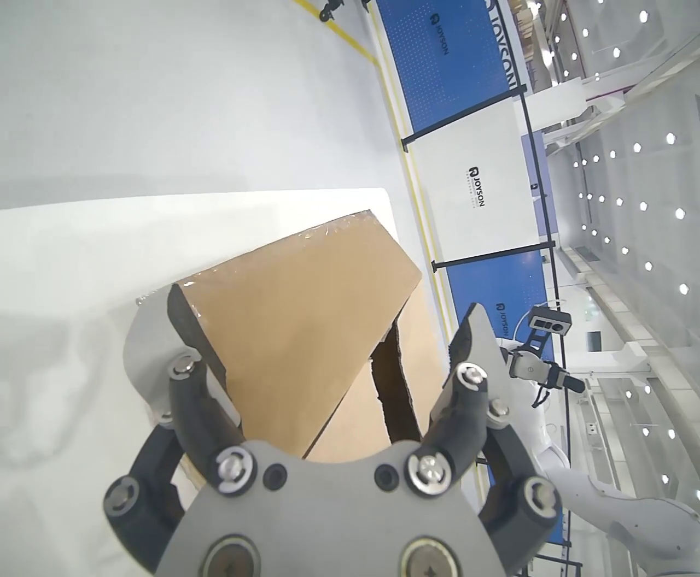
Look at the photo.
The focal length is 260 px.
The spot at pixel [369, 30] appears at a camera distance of 2.53 m.
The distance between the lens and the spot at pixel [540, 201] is 2.35 m.
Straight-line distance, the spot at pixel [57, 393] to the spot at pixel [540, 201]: 3.18 m.
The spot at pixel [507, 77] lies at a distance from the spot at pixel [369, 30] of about 1.47 m.
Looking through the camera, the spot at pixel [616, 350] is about 4.75 m away.
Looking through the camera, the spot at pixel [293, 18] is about 1.50 m away.
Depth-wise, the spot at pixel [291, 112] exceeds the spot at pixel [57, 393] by 1.21 m.
